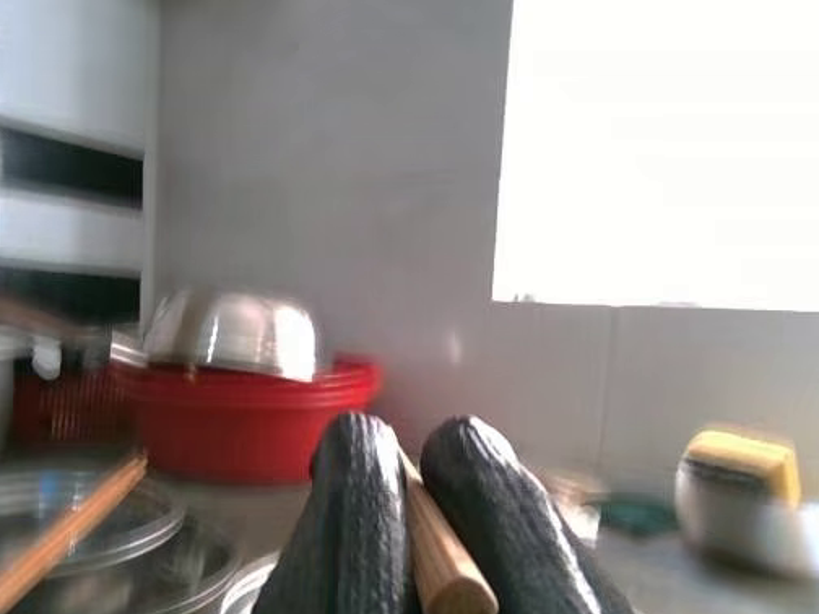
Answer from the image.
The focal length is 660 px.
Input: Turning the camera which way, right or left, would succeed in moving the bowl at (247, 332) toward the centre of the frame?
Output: left
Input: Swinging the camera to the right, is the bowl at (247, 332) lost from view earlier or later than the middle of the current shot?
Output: earlier
